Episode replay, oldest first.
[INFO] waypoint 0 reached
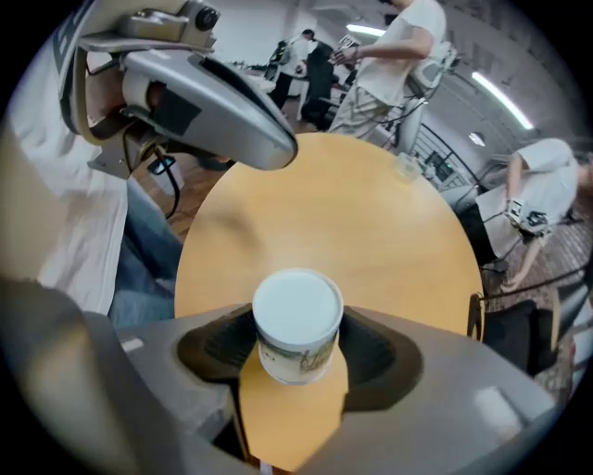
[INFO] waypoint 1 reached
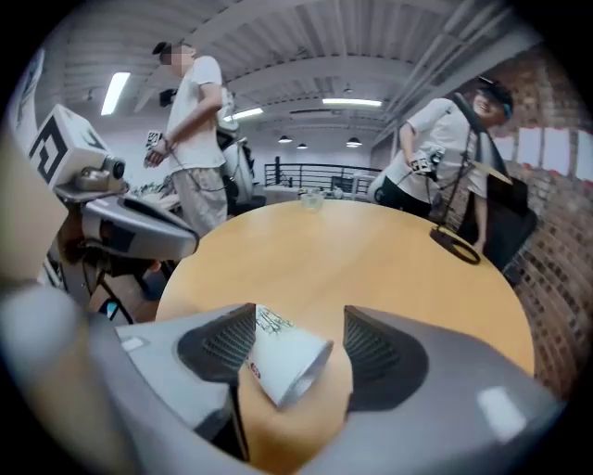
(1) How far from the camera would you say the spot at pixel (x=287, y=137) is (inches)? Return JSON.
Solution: {"estimate_in": 158.9}
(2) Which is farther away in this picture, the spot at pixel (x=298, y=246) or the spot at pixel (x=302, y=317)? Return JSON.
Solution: {"estimate": "spot at pixel (x=298, y=246)"}
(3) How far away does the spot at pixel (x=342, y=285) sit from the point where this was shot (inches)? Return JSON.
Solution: {"estimate_in": 9.2}
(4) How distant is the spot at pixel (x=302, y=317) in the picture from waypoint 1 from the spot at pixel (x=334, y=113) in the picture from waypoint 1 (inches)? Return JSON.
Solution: {"estimate_in": 198.6}
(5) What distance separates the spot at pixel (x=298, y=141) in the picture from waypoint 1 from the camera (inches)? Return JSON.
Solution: {"estimate_in": 161.4}
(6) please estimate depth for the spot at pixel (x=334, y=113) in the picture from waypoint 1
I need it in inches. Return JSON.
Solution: {"estimate_in": 130.8}
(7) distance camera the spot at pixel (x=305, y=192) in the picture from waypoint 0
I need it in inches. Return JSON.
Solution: {"estimate_in": 10.3}
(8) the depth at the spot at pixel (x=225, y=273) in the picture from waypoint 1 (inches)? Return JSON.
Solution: {"estimate_in": 9.9}
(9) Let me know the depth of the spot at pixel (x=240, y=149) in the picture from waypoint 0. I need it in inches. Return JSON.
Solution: {"estimate_in": 2.6}
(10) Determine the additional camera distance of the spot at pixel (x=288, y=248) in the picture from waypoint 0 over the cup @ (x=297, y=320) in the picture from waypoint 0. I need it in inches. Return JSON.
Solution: {"estimate_in": 5.3}
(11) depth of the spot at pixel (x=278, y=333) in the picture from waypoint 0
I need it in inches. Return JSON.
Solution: {"estimate_in": 2.5}
